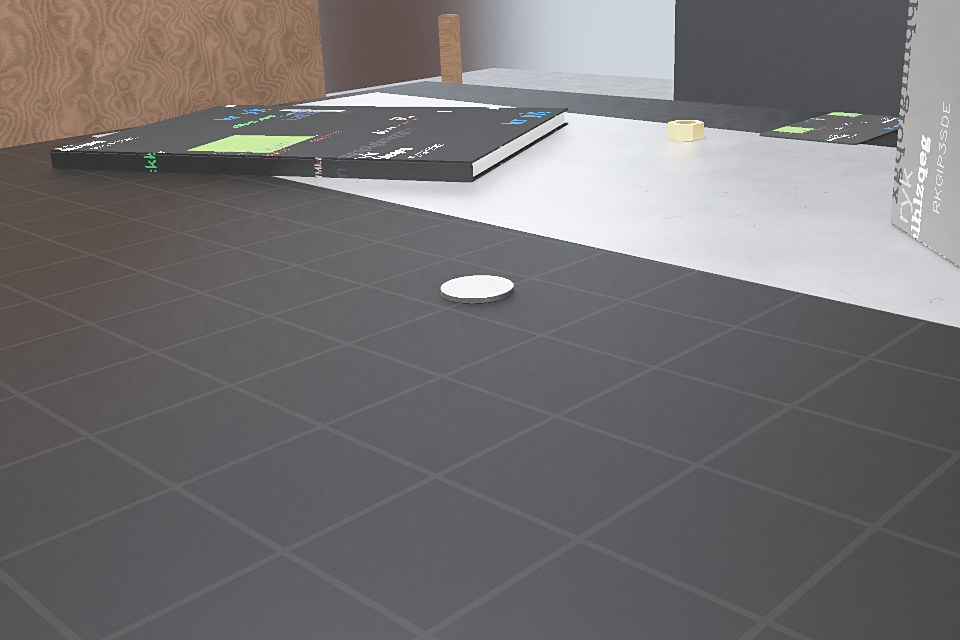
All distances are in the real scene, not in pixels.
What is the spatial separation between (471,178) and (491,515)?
0.296 m

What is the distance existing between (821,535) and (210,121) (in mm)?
514

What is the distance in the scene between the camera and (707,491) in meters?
0.204

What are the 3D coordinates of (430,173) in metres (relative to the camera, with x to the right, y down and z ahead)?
(-0.022, -0.066, 0.483)

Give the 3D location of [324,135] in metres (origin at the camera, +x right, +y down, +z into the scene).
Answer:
(-0.082, -0.097, 0.560)

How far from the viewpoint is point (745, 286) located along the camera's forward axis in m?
0.321

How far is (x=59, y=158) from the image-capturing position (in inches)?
21.77

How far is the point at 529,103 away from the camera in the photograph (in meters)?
0.708

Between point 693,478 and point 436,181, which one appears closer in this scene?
point 693,478

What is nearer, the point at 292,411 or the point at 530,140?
the point at 292,411

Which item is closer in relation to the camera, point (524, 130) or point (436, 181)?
point (436, 181)

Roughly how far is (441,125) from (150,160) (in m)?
0.152

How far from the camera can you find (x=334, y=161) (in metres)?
0.498

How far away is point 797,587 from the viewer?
6.81 inches

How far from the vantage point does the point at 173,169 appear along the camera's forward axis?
531mm

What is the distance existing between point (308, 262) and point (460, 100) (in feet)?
1.293

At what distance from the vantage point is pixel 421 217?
0.421m
